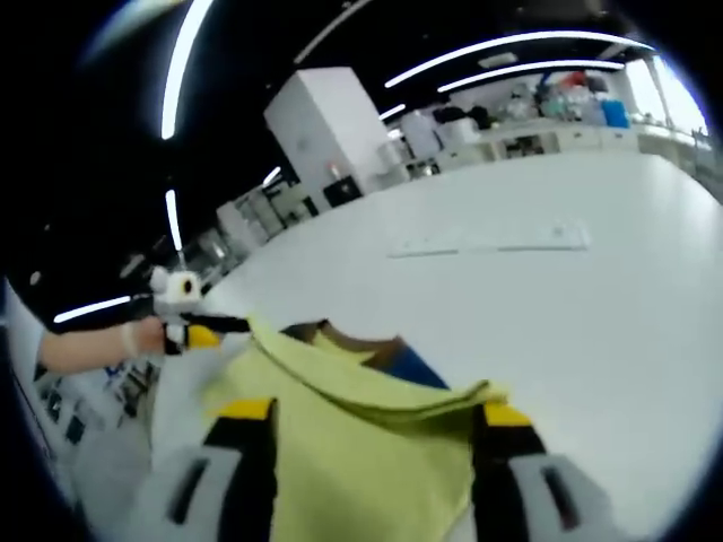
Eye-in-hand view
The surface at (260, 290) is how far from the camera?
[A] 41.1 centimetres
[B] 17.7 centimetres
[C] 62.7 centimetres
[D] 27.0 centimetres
[C] 62.7 centimetres
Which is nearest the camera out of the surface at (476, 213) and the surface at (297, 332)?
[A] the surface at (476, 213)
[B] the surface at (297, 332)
[B] the surface at (297, 332)
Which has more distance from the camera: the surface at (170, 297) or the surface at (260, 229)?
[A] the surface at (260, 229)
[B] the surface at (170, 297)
[A] the surface at (260, 229)
